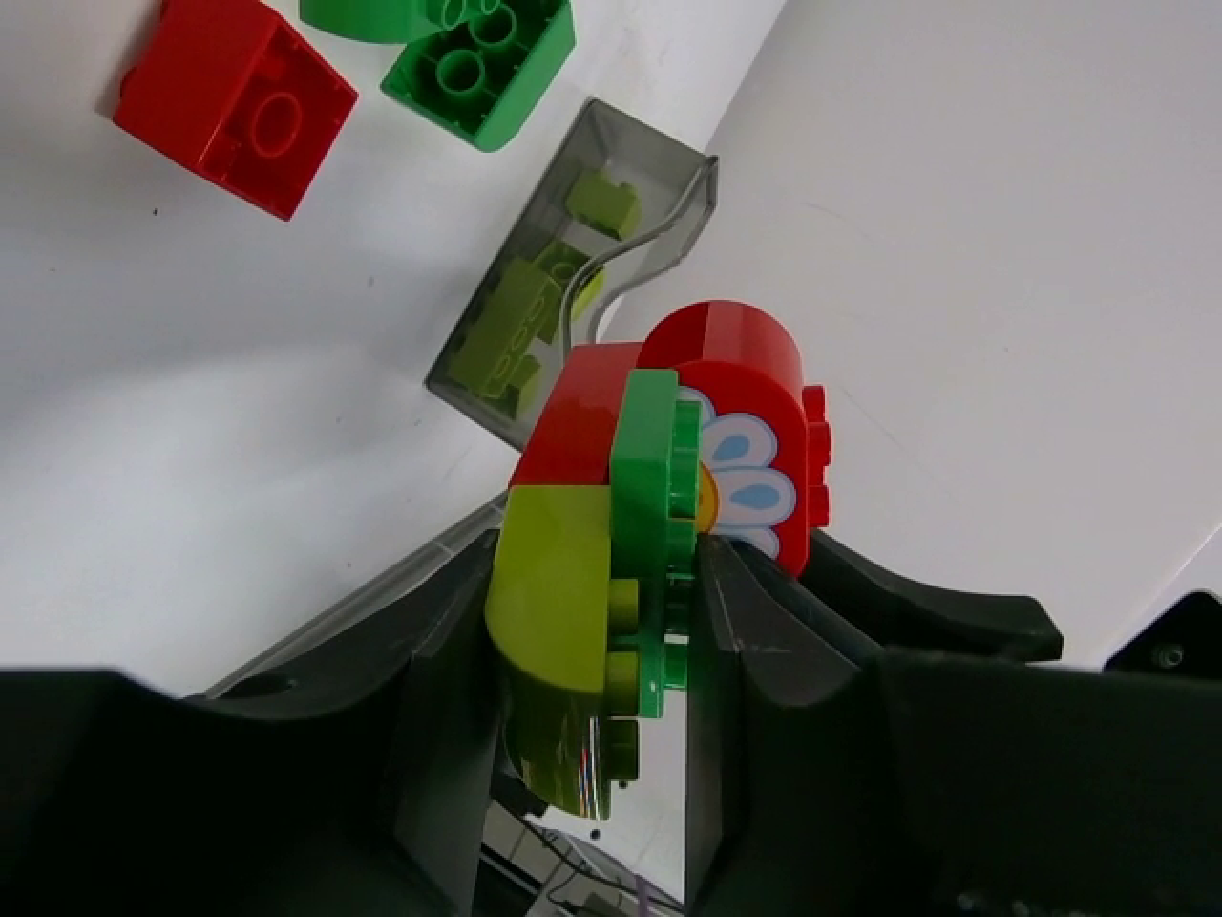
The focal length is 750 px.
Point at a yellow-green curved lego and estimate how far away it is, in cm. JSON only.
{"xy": [554, 610], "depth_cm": 11.4}
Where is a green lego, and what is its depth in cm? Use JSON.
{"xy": [604, 205], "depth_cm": 37.2}
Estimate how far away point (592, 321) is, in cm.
41.0
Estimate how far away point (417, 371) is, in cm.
33.4
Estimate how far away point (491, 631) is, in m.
0.112
